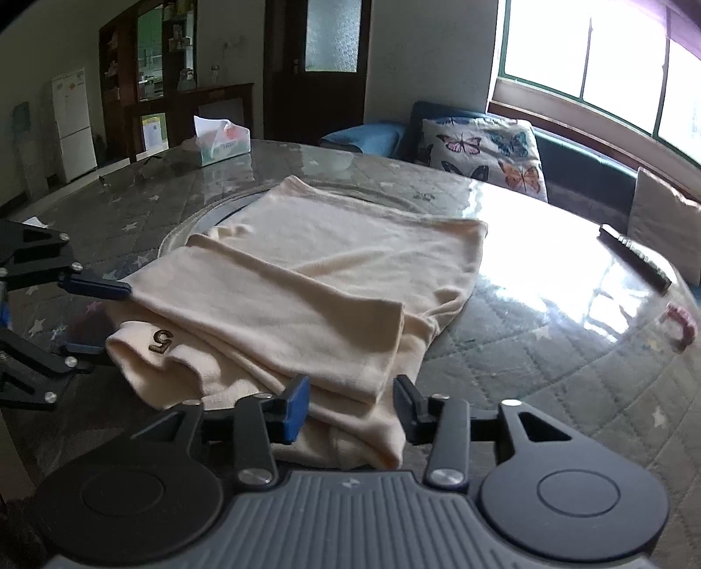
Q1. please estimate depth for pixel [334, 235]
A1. 13 inches.

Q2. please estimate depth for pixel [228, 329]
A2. 8 inches.

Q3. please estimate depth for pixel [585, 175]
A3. 52 inches.

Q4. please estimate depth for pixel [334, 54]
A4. 77 inches.

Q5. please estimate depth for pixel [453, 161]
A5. 52 inches.

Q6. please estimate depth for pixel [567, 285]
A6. 12 inches.

